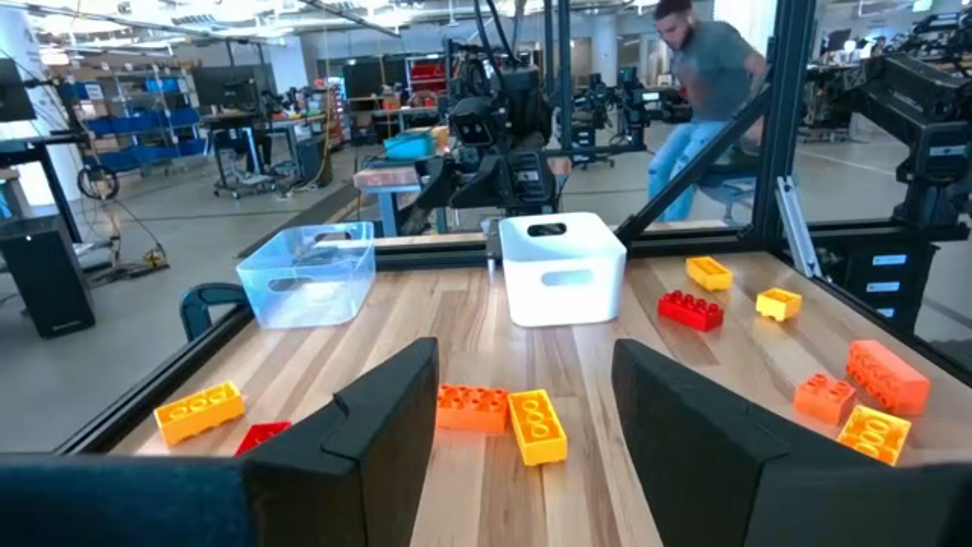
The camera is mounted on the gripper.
Is the separation between the white bin at <562, 268> and the tool tip below 960 millimetres? Write 1 for yes and 0 for no.

1

Give me the side offset to the orange block at <878, 371>, measured from the fingertips. (in mm) No need to be exact. Spell it out.

three hundred eight millimetres to the right

How far must you still advance to be level with the small orange rectangular plastic brick at <474, 407> (mm)? No need to be exact. Spell it out.

two hundred forty-seven millimetres

To center the gripper on the small orange rectangular plastic brick at <474, 407>, go left or right?

left

600 millimetres forward along the gripper axis — would that still leave it short of the orange block at <878, 371>? Write 1 for yes and 0 for no.

0

